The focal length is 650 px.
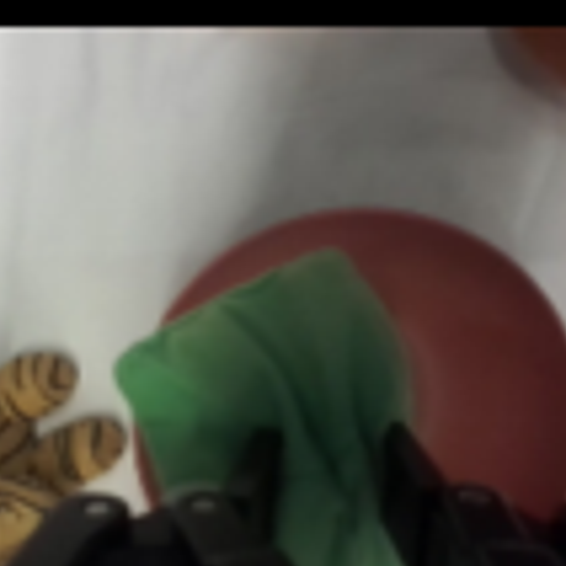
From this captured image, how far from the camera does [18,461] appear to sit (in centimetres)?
27.6

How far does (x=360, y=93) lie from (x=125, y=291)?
0.141 metres

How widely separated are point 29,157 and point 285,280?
0.627ft

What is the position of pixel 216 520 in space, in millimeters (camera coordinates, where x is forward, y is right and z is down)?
(104, -11, 40)

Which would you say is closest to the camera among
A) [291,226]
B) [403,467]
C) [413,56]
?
[403,467]

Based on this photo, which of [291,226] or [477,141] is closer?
[291,226]

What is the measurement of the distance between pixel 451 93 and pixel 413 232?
88 mm

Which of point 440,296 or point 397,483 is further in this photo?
point 440,296

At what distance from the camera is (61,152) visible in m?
0.304

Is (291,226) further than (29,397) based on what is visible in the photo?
No

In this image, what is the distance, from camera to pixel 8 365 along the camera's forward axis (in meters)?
0.290

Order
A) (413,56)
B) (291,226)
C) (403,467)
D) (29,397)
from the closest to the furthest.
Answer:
(403,467)
(291,226)
(29,397)
(413,56)

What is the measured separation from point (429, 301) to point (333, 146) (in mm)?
83

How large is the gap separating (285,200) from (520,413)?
141mm

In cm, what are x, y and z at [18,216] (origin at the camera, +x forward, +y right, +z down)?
(30.4, -12.6, -3.2)

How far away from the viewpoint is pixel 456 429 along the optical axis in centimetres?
30.4

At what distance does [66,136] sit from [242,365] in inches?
7.69

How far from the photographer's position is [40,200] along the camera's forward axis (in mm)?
304

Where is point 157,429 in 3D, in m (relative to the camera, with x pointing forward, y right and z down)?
(0.152, -0.031, 0.036)

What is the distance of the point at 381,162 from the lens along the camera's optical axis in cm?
31.2

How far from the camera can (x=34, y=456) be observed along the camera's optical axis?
0.286 metres

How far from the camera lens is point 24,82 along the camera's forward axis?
302mm

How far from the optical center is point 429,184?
0.313 m
